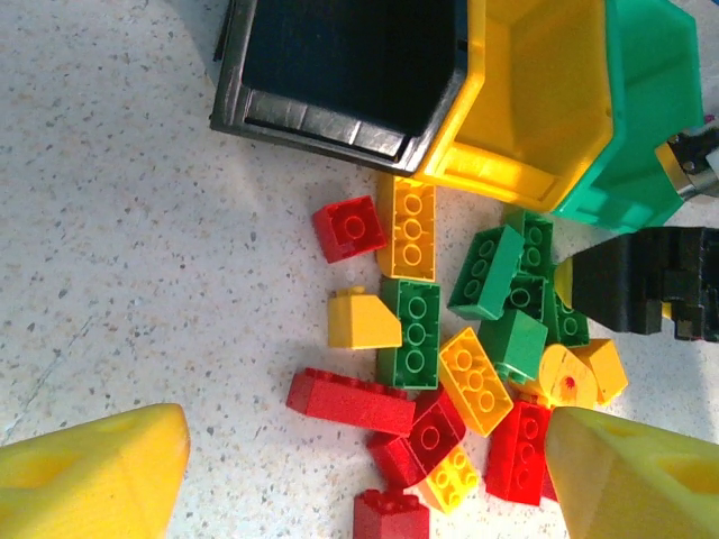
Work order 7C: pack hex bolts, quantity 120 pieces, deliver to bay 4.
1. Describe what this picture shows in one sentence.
Red, yellow and green toy bricks are scattered on a speckled pale surface beside black, yellow and green bins, with yellow gripper fingertips at the lower edge.
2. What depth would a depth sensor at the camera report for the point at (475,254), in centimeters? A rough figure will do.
31 cm.
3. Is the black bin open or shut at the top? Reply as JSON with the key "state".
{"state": "open"}
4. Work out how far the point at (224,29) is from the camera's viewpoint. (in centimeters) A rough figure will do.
24 cm.
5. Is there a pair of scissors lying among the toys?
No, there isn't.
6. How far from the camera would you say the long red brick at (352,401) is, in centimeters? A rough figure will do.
23 cm.
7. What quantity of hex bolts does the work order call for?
120 pieces
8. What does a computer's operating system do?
It manages the computer's hardware and lets other programs run on it.
